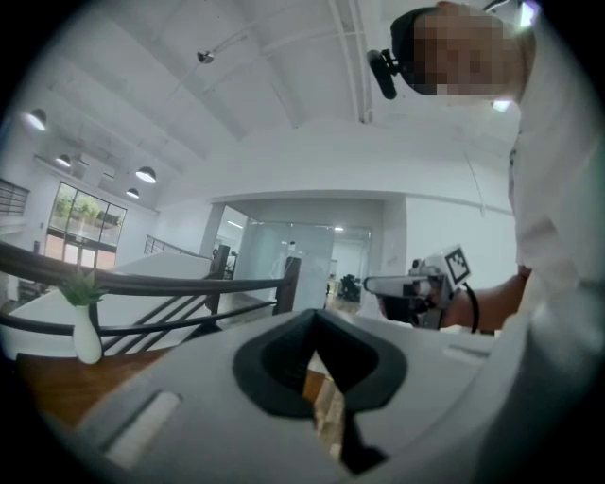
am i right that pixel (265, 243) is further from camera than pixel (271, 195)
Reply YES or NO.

YES

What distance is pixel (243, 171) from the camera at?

approx. 2.49 m

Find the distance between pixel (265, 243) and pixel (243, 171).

approx. 2.60 m

